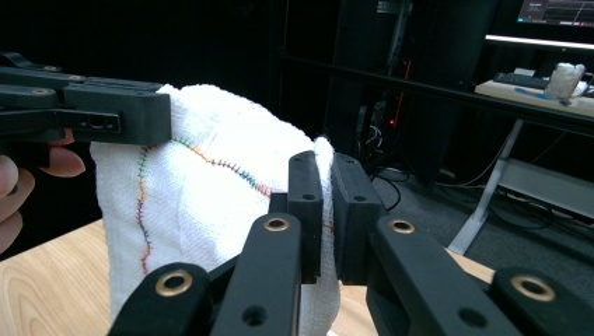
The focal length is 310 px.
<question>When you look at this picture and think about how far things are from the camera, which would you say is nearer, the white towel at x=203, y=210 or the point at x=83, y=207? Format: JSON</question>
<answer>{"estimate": "white towel at x=203, y=210"}</answer>
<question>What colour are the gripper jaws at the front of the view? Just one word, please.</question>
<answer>Black</answer>
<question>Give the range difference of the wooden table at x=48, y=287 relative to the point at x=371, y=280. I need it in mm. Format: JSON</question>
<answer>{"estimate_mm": 316}</answer>
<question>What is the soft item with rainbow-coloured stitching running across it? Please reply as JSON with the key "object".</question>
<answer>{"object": "towel"}</answer>
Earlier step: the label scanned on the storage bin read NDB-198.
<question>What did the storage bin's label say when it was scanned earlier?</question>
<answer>The storage bin's label read NDB-198.</answer>
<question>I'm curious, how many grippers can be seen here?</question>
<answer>Two grippers</answer>
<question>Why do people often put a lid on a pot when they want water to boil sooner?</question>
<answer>It keeps the heat in</answer>
